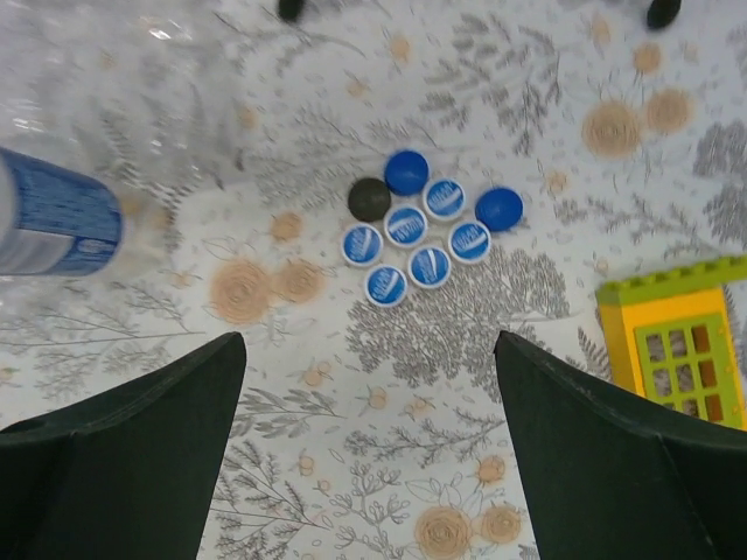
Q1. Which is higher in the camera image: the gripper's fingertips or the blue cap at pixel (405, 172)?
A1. The blue cap at pixel (405, 172)

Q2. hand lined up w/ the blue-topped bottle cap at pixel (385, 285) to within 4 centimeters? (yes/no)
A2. No

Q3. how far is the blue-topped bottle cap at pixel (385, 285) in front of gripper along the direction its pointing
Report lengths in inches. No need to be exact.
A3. 4

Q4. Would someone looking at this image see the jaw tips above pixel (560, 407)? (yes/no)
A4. Yes

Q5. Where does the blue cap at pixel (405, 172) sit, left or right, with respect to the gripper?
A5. right

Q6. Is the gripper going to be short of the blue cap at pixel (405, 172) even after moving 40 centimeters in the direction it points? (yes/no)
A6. No

